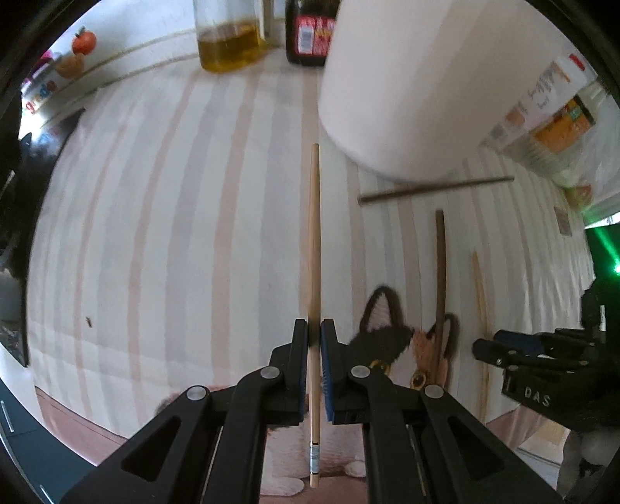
Can you tell me whether point [286, 89] or point [389, 399] is closer to the camera? point [389, 399]
Estimate how far from the lens point [371, 166] is. 18.1 cm
Need depth of point [225, 263] from the camera. 16.3 cm
Can you tell how far point [161, 152] is from the camera? 17.5 cm
Point [379, 393] — depth? 6.6 cm
Distance of point [409, 414] from the lens? 6.2 cm
